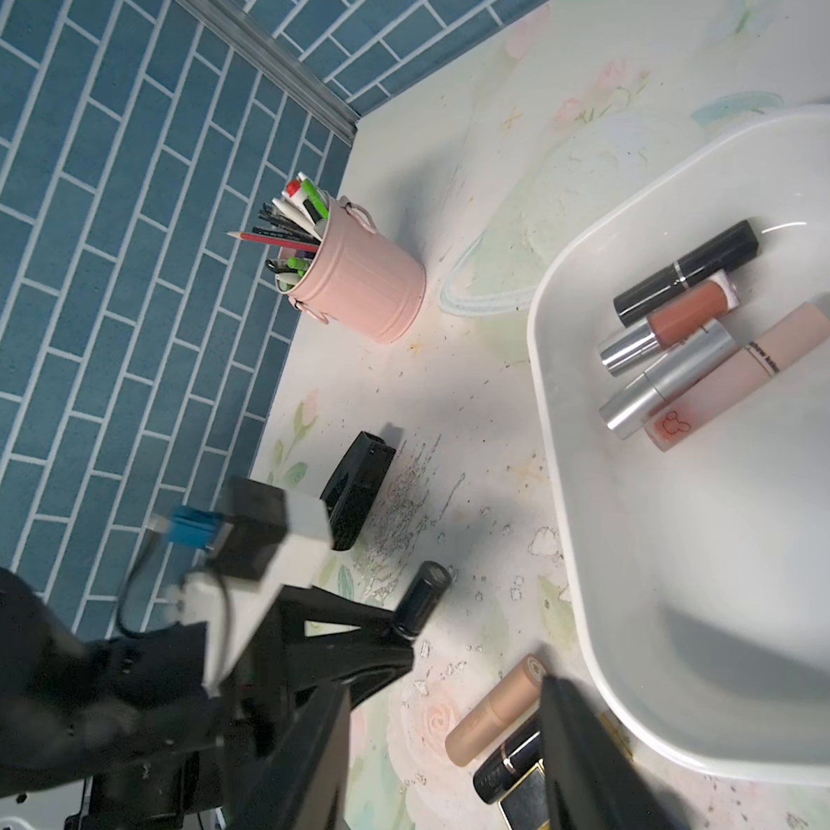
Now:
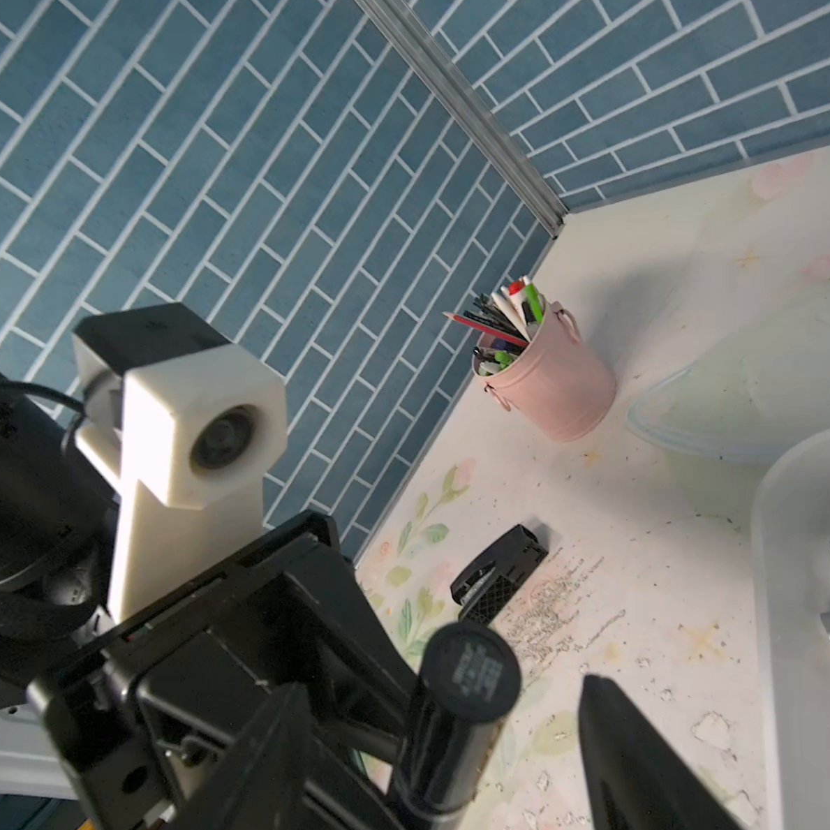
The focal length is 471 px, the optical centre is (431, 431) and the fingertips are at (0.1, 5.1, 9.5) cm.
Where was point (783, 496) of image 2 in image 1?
[553, 313]
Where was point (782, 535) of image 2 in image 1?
[559, 350]
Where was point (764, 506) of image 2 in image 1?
[537, 325]
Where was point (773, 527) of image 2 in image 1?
[548, 343]
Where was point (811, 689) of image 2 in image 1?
[601, 474]
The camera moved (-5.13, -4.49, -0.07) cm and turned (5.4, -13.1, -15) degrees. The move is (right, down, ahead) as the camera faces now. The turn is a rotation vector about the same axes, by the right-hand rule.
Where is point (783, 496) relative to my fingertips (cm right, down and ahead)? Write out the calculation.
In image 1: (553, 313)
Lens distortion: small, but non-square pixels can throw off triangulation
Depth by eye ≈ 26.8 cm
Right of the camera ≈ 20.1 cm
Down from the camera ≈ 3.4 cm
From the fingertips = (right, down, depth) − fingertips = (20.1, 3.4, 26.8) − (0.1, 5.1, 9.5) = (20.0, -1.7, 17.3) cm
Would the fingertips close on that exact spot? no
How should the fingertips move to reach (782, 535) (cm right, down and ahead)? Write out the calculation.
In image 1: (559, 350)
Lens distortion: small, but non-square pixels can throw off triangulation
Depth by eye ≈ 26.6 cm
Right of the camera ≈ 19.8 cm
Down from the camera ≈ 5.5 cm
From the fingertips = (right, down, depth) − fingertips = (19.8, 5.5, 26.6) − (0.1, 5.1, 9.5) = (19.7, 0.4, 17.1) cm
Would the fingertips close on that exact spot? no
